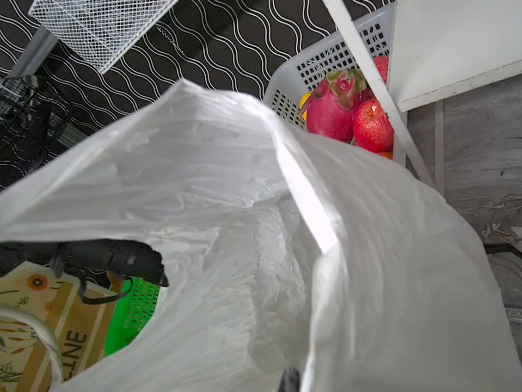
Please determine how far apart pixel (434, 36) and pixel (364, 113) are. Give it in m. 0.110 m
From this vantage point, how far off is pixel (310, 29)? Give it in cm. 53.9 cm
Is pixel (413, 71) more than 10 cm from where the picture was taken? Yes
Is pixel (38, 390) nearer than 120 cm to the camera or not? Yes
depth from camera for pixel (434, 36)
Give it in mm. 271 mm
